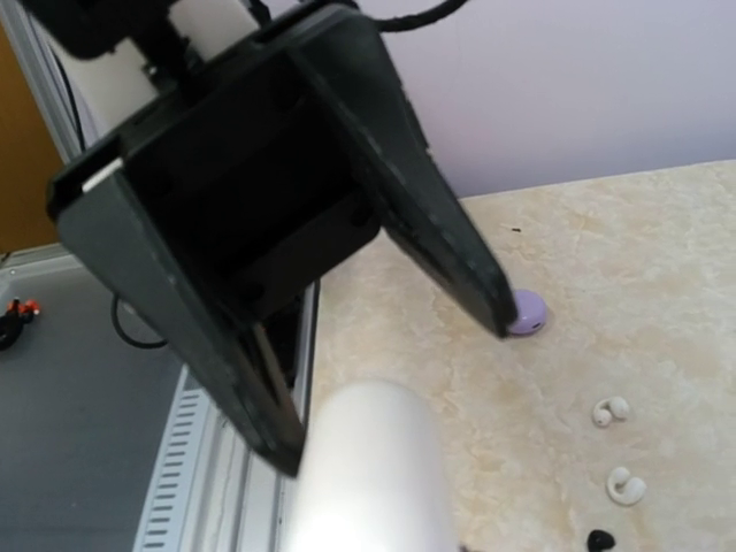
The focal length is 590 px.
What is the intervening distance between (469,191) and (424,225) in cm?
68.0

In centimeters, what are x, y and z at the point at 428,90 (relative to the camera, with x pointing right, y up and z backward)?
(7.9, 22.4, -68.8)

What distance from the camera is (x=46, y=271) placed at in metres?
0.774

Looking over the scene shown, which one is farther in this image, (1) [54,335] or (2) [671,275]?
(1) [54,335]

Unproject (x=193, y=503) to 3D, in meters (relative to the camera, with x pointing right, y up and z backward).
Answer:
(-0.133, -0.179, -0.436)

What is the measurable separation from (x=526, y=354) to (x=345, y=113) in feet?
1.364

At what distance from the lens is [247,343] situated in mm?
127

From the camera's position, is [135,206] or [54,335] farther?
[54,335]

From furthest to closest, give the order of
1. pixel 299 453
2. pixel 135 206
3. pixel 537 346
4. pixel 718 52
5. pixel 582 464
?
pixel 718 52, pixel 537 346, pixel 582 464, pixel 135 206, pixel 299 453

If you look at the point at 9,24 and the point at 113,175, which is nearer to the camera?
the point at 113,175

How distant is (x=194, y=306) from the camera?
0.370 ft

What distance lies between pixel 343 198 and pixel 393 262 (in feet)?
1.565

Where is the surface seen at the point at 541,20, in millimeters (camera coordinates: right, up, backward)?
(208, 298, -635)

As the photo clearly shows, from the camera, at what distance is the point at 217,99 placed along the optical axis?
0.135 meters

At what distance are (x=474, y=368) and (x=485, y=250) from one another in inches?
16.07

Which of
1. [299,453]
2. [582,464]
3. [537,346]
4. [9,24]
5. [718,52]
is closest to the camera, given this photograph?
[299,453]

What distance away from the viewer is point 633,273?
0.555m

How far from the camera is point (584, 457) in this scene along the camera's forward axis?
1.337 ft

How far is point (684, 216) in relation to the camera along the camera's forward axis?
610 mm

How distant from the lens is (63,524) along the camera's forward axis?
43.3 cm

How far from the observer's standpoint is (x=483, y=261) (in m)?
0.104

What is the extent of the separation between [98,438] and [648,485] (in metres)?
0.465

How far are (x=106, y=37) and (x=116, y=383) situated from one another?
0.517m
